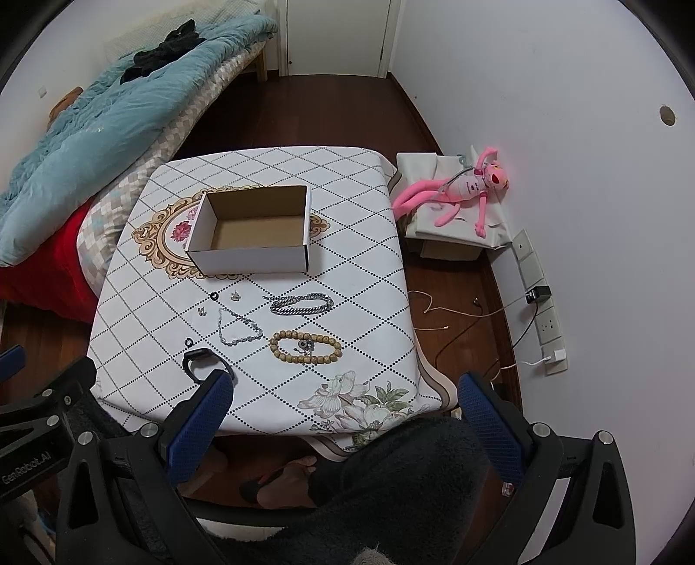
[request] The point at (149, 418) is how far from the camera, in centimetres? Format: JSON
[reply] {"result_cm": 29}
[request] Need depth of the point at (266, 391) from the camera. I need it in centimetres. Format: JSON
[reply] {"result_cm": 33}
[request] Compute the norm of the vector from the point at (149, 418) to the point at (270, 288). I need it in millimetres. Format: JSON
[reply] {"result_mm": 288}
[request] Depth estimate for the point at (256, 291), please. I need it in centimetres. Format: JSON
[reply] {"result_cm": 39}
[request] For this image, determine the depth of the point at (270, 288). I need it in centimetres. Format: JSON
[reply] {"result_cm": 39}
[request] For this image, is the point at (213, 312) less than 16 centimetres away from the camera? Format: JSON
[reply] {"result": false}
